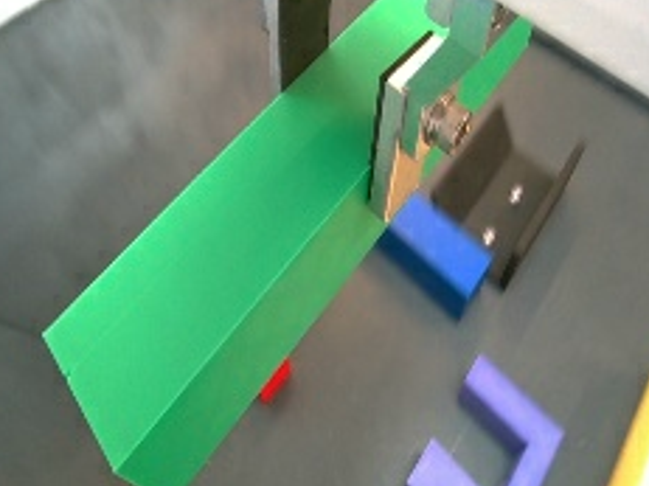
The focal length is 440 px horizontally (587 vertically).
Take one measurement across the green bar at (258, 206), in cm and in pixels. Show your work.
True span ≈ 5.9 cm
Edge pixels: (209, 168), (347, 275)
Span in pixels = √((347 − 209)² + (275 − 168)²) = 175 px
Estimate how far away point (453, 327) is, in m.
0.38
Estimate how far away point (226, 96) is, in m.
0.43
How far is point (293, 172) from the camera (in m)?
0.15
